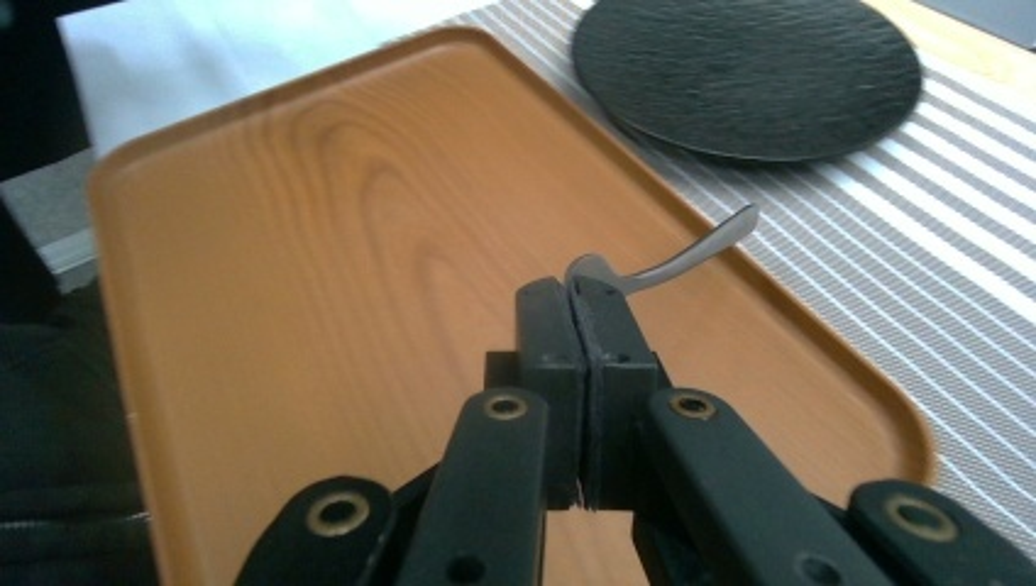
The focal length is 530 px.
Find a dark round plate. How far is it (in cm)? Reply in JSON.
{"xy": [748, 79], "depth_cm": 33.1}
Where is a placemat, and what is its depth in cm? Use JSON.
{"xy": [893, 238], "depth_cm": 26.4}
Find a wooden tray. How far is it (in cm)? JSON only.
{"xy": [333, 220], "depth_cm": 28.6}
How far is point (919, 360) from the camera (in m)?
0.23
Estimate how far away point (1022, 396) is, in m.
0.22
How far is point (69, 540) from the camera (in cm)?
19.0
